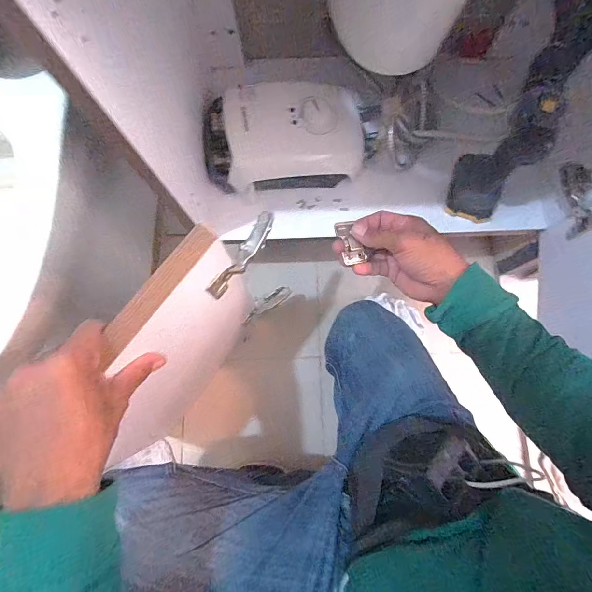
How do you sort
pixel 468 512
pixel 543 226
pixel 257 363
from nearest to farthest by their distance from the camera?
pixel 468 512, pixel 543 226, pixel 257 363

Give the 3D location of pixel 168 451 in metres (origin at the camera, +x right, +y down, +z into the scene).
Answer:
(-0.265, 0.325, 0.740)

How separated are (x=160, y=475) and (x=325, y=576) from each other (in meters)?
0.225

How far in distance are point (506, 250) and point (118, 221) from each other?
811mm

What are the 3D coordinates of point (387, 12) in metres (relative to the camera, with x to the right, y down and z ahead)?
(0.118, -0.365, 0.441)

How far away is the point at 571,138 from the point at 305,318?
570 millimetres

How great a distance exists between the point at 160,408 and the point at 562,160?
2.852ft

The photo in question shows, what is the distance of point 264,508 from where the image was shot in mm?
426

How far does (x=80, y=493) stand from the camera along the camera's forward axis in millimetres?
254

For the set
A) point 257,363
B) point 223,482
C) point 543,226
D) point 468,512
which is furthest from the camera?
point 257,363

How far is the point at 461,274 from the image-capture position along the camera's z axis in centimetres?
36.9

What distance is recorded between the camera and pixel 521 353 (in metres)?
0.344

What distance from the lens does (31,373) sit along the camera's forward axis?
252mm

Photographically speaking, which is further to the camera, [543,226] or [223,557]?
[543,226]

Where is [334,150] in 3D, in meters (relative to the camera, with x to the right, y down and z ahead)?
(0.070, -0.256, 0.609)

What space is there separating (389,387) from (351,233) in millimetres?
247

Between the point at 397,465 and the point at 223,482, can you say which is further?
the point at 223,482

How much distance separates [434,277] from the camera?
378mm

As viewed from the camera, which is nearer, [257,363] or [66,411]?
[66,411]

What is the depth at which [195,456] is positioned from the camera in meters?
0.751

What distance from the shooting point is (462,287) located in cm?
36.8

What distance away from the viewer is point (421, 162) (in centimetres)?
64.4

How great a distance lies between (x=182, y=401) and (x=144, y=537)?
0.405 meters
